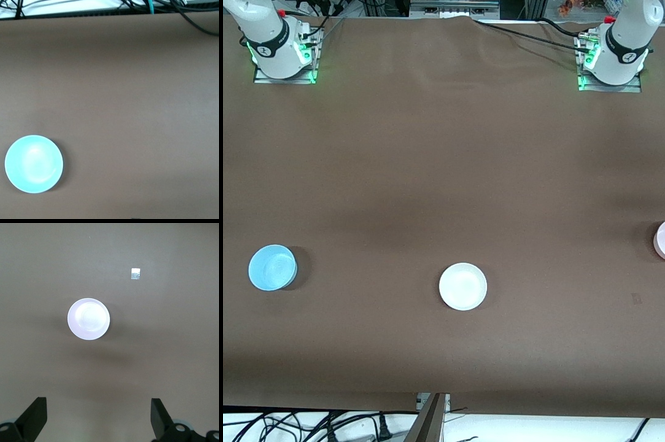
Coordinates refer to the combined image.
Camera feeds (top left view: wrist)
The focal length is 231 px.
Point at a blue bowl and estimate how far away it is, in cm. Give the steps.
Position in the image: (33, 164)
Opposite edges: (34, 134), (34, 193)
Apparent size = 193 - 134 = 59 px
True size ~ 12.3 cm
Distance from the camera = focal length * true size / apparent size = 231 * 12.3 / 59 = 48.2 cm
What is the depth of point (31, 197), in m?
0.518
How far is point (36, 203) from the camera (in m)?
0.518
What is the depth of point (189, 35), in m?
0.535
